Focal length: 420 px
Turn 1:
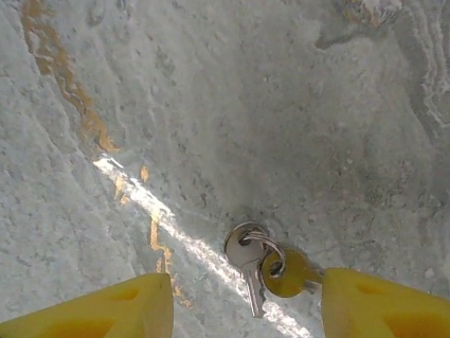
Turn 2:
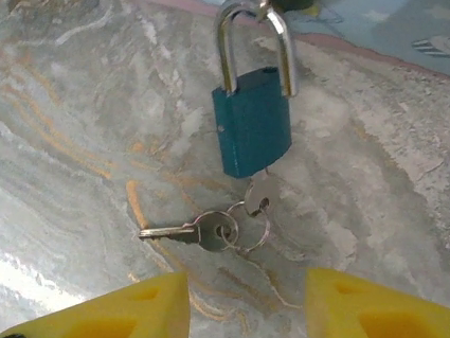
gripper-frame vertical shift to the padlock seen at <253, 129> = up: 0.9 in
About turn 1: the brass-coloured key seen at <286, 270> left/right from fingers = right: 0.5 in
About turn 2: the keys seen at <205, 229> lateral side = left
